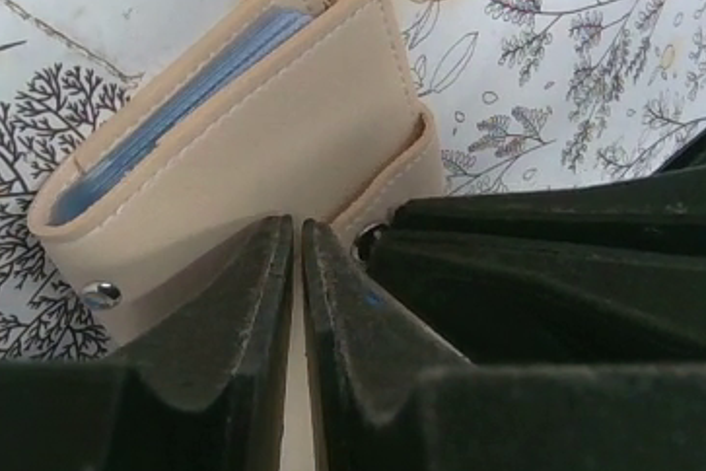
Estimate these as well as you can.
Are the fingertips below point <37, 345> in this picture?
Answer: no
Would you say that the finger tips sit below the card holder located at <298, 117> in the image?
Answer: yes
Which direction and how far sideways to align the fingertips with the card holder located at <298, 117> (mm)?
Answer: right: 1 millimetre
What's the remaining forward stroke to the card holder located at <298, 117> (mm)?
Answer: around 15 millimetres
